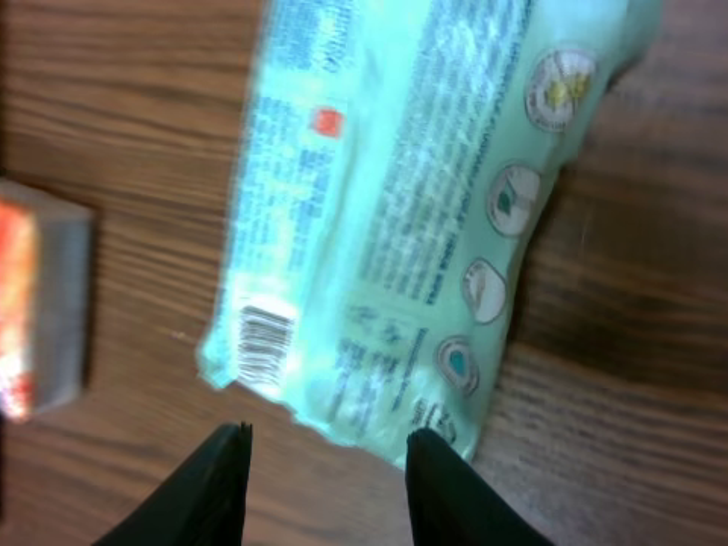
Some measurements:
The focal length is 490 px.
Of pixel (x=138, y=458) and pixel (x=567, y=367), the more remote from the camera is pixel (x=138, y=458).
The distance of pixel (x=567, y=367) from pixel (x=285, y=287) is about seven centimetres.
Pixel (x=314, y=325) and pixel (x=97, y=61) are twelve centimetres apart.
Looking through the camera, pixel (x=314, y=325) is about eleven centimetres away.
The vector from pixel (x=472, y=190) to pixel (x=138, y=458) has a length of sixteen centimetres.
